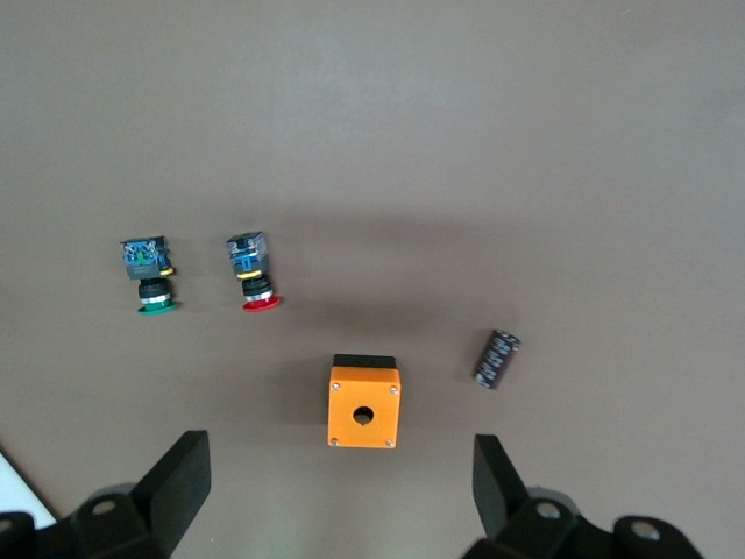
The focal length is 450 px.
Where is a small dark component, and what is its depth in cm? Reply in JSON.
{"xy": [503, 346], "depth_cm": 48.9}
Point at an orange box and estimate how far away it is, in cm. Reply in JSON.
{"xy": [366, 381], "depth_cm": 45.7}
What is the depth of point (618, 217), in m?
0.475
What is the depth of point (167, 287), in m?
0.468
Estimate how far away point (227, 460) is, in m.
0.549
